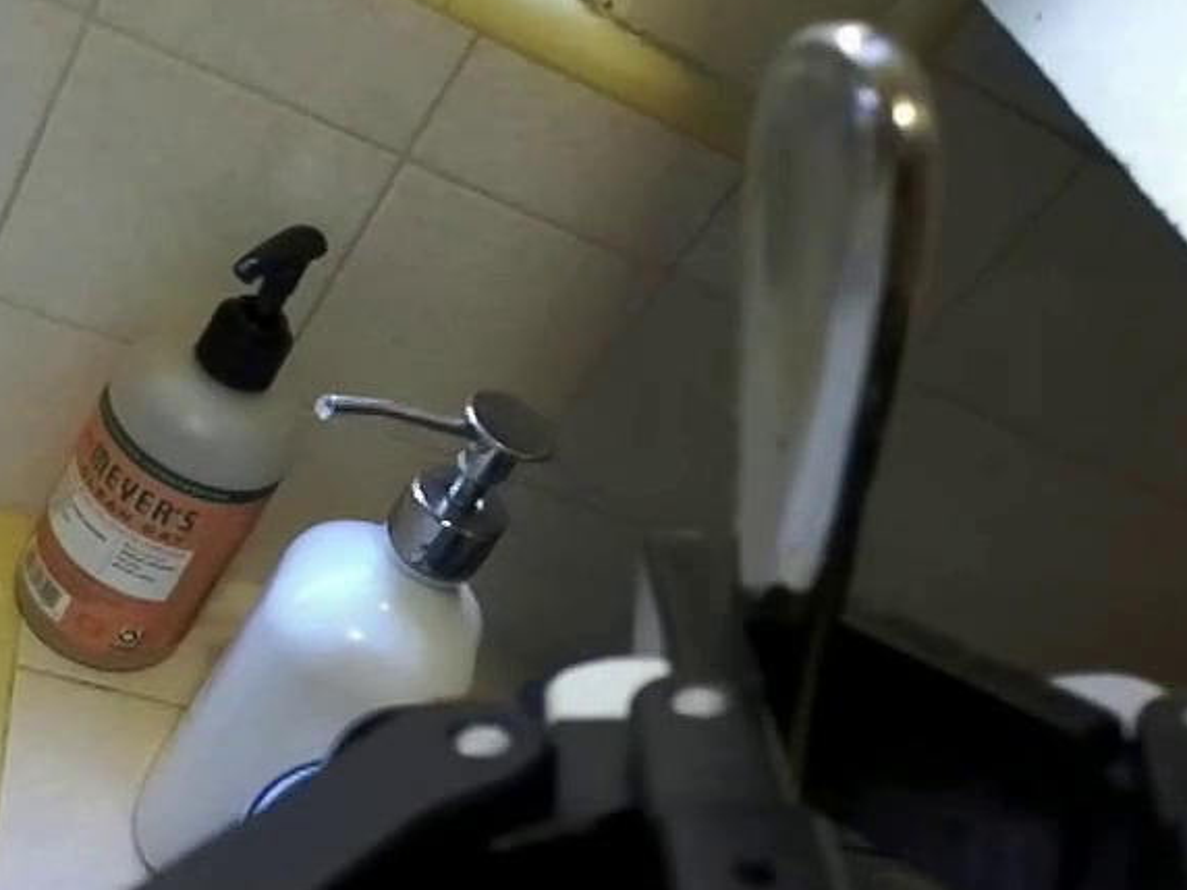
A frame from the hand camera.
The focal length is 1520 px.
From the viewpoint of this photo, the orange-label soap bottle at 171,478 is 498 mm away.
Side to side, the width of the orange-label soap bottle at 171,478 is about 64 mm.
